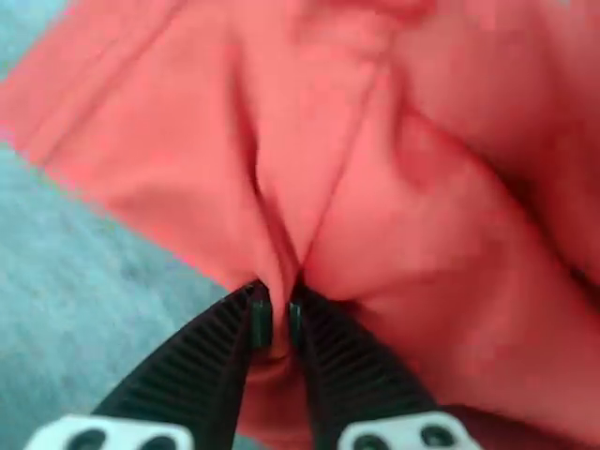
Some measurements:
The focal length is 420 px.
The picture puts point <221, 172> at a depth of 11.5 centimetres.
Measured point to point, point <237, 297> and point <221, 172> are 3.4 centimetres apart.
The camera sees point <381, 347> at a depth of 10.0 centimetres.
In this image, the depth of point <180, 384> is roughly 8.8 centimetres.
Point <190, 402> is at a depth of 8.4 centimetres.
Along the camera's viewing axis, point <249, 91> is 11.7 centimetres out.
